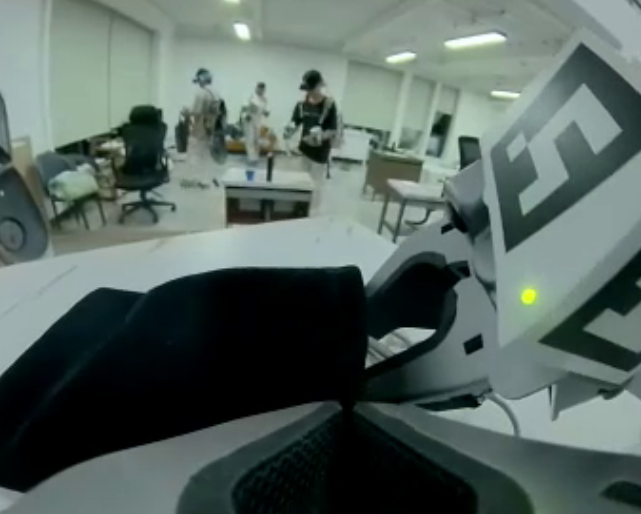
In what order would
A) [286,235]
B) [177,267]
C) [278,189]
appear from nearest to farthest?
[177,267]
[286,235]
[278,189]

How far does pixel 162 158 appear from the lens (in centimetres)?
299.5

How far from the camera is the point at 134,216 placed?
2833 mm

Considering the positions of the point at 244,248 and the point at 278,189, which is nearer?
the point at 244,248

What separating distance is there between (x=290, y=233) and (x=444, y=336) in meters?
0.451

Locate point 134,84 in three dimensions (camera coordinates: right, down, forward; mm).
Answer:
(-3200, -2909, 4051)

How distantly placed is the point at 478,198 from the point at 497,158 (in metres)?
0.017

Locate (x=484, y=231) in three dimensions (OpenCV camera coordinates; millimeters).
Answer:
(66, -11, 105)

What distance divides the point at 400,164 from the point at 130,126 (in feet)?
11.777

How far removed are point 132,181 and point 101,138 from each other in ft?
5.743

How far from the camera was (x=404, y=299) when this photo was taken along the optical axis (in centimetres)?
17.9

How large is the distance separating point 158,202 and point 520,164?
347.8 cm

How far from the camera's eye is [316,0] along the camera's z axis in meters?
3.293

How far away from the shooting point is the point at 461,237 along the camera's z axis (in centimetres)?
13.8

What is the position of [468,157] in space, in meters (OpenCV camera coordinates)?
(0.842, -0.579, 1.474)

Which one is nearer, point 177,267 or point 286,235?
point 177,267

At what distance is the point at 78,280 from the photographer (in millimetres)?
334

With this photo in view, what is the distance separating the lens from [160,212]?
3001mm

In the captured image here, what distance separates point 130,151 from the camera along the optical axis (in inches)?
107.03

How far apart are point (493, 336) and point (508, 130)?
3.08 inches

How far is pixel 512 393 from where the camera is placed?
8.3 centimetres

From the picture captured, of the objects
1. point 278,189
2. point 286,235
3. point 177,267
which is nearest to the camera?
point 177,267
